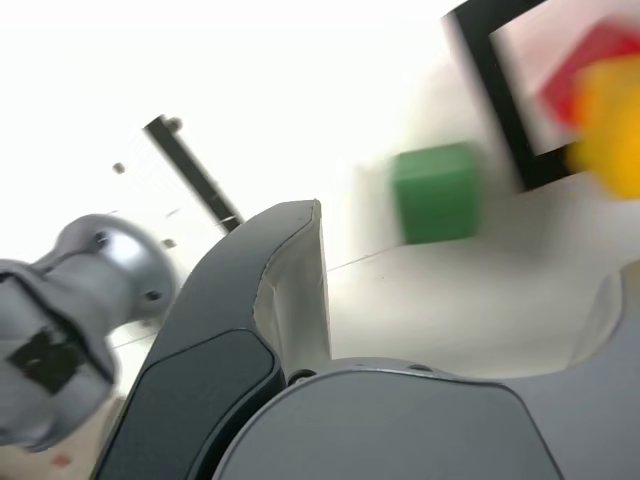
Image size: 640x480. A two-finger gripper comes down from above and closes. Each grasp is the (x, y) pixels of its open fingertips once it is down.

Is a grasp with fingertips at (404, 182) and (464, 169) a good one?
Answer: No

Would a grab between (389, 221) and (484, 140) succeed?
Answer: Yes

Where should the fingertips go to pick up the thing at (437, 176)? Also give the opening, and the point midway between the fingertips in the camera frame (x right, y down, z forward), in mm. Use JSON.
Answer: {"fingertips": [[380, 195], [494, 178]], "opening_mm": 64, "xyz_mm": [68, -31, 224]}

